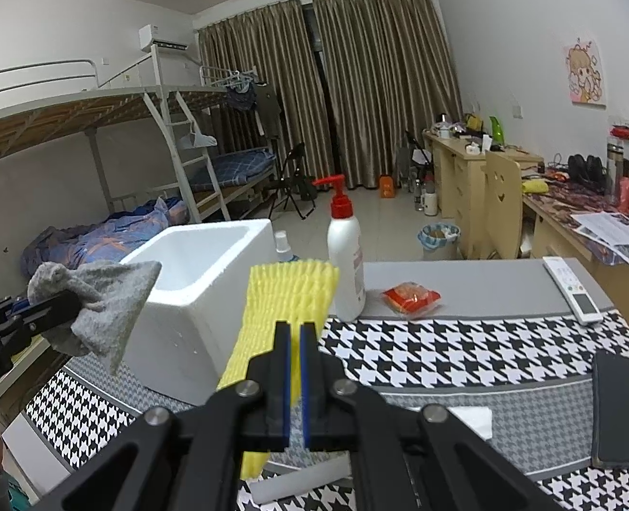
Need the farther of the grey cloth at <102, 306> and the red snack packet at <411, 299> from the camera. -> The red snack packet
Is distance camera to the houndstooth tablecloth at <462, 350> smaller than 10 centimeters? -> No
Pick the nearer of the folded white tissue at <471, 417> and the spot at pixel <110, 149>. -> The folded white tissue at <471, 417>
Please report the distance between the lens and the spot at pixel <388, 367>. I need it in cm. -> Approximately 32.3 centimeters
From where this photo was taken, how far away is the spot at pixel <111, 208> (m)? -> Approximately 2.222 meters
